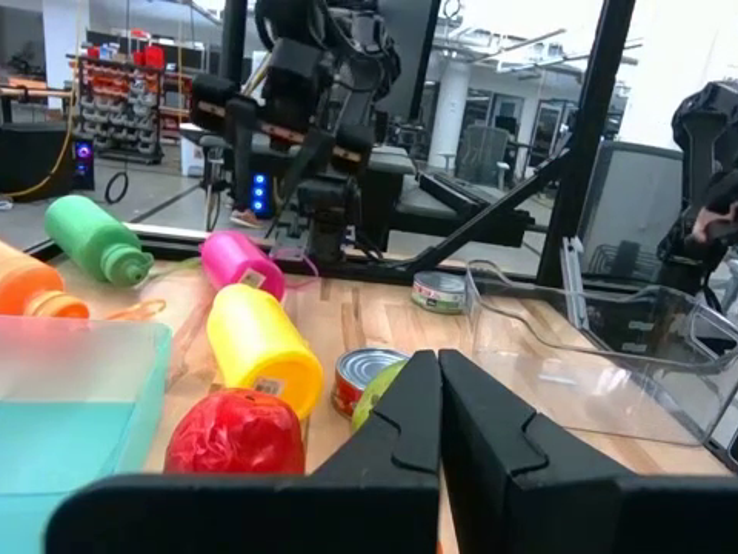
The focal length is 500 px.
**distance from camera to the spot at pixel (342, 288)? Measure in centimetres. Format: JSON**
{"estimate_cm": 72.3}

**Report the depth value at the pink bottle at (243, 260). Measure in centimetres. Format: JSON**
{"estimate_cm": 56.4}

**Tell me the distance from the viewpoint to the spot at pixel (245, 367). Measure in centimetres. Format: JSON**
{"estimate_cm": 36.2}

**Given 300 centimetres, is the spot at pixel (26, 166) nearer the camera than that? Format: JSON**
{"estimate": false}

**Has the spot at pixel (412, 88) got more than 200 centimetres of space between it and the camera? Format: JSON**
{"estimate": false}

